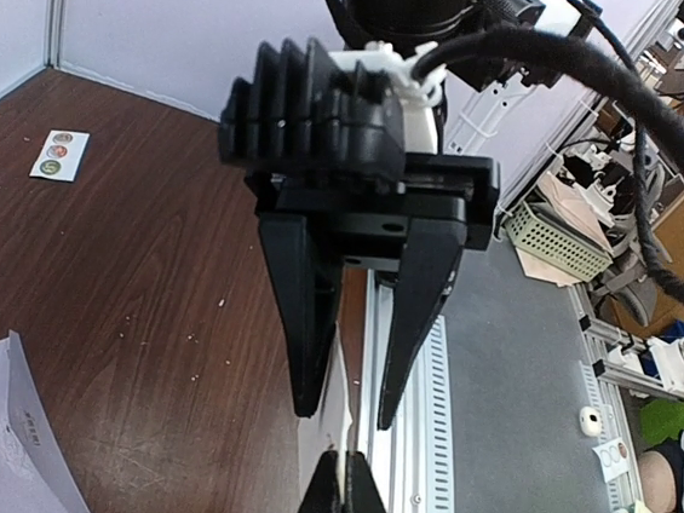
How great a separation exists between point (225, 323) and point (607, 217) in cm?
129.5

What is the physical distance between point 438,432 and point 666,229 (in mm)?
2848

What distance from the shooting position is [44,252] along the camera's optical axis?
0.393 meters

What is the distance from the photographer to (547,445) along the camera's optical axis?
51.3 centimetres

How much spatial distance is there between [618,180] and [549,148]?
64.8 centimetres

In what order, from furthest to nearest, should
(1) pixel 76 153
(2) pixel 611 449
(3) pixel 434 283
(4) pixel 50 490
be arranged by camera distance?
(2) pixel 611 449 > (1) pixel 76 153 > (4) pixel 50 490 > (3) pixel 434 283

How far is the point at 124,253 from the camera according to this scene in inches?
17.49

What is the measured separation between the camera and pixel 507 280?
741 mm

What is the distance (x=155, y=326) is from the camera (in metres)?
0.405

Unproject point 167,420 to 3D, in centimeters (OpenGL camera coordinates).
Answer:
(-16.8, -15.8, -34.8)

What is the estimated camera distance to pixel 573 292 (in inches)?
32.67

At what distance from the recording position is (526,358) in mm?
617

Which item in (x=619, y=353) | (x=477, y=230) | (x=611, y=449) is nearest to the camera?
(x=477, y=230)

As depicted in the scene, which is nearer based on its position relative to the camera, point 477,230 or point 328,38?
point 477,230

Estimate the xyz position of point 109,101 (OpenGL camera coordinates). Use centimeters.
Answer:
(-41.3, 27.8, -61.0)

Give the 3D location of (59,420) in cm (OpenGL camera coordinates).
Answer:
(-26.3, -15.3, -29.7)

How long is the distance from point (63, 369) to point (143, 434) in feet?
0.343

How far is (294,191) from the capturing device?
152 millimetres

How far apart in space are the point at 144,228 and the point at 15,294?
7.36 inches

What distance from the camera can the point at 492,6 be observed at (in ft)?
0.598

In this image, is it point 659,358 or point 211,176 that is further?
point 659,358

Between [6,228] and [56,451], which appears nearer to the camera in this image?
[56,451]

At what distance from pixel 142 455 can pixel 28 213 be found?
1.100 feet
